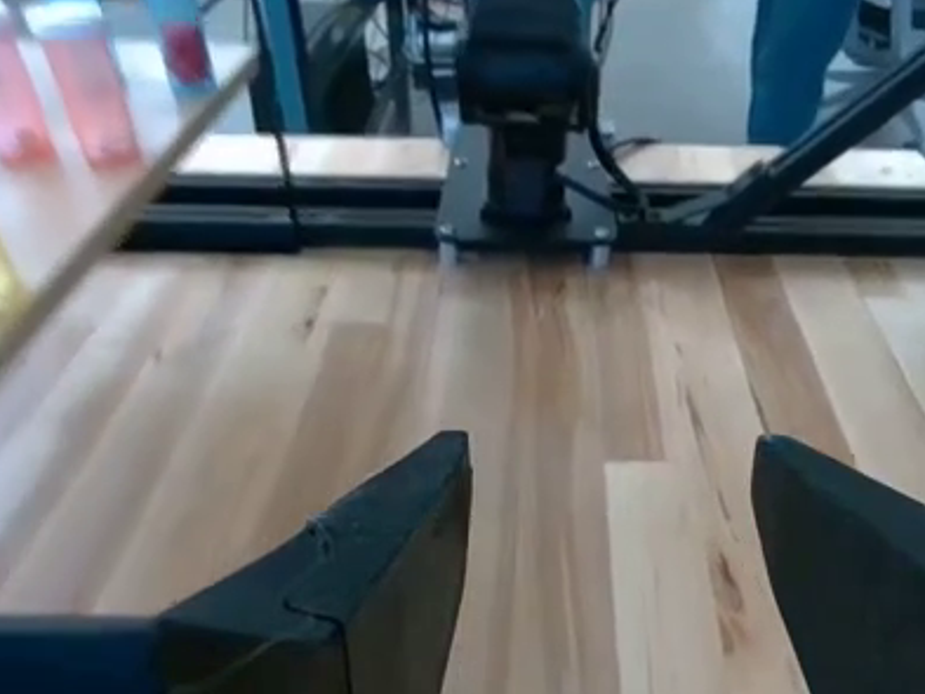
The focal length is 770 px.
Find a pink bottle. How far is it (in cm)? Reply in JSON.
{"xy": [64, 22], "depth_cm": 29.5}
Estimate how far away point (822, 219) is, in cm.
54.9
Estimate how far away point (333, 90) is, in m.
1.813
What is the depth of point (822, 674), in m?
0.086
